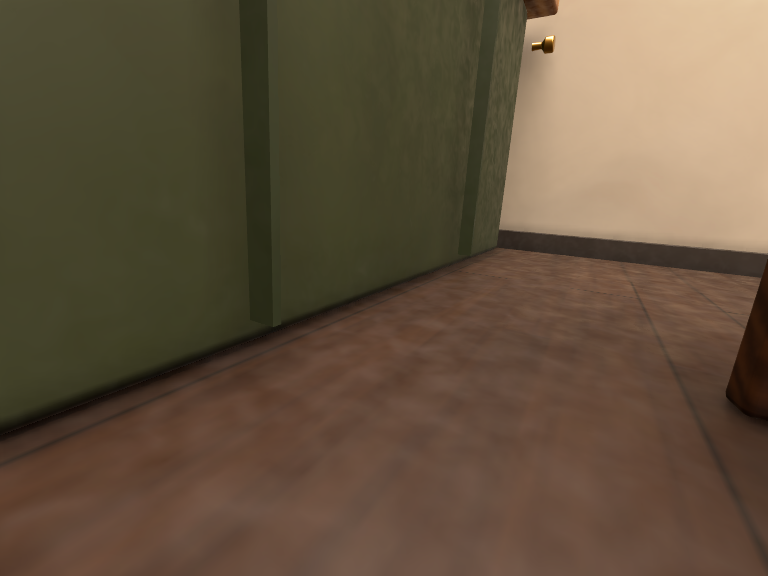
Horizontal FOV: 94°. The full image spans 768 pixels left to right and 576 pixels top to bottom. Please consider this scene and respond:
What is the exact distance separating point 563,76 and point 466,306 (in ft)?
3.88

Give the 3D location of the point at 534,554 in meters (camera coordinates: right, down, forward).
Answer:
(0.075, 0.133, 0.180)

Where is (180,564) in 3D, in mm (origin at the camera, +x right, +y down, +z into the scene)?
(-93, 127, 165)

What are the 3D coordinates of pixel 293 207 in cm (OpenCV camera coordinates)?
(-10.5, -9.3, 41.8)

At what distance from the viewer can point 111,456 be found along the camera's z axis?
0.23 metres

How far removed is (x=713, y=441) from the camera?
10.99 inches

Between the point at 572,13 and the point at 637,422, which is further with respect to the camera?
the point at 572,13

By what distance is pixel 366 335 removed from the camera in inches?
17.79

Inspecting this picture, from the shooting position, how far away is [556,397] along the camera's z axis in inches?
13.01

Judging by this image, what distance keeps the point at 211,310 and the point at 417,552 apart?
0.891 feet

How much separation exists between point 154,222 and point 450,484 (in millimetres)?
291

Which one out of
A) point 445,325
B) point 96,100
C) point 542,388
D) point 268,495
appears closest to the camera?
point 268,495

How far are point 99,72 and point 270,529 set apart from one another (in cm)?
30.5

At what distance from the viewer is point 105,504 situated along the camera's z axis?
7.63 inches

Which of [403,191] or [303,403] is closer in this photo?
[303,403]

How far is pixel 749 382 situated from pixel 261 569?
0.40 meters

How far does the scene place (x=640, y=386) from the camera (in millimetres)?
361

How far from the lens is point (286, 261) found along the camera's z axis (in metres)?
0.42

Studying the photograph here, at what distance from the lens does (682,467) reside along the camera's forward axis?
248 millimetres

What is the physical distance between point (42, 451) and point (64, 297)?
99mm

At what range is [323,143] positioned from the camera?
443 mm

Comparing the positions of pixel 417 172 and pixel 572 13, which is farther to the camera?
pixel 572 13

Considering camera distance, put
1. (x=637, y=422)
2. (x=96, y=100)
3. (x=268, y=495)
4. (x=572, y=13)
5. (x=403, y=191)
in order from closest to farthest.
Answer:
1. (x=268, y=495)
2. (x=96, y=100)
3. (x=637, y=422)
4. (x=403, y=191)
5. (x=572, y=13)
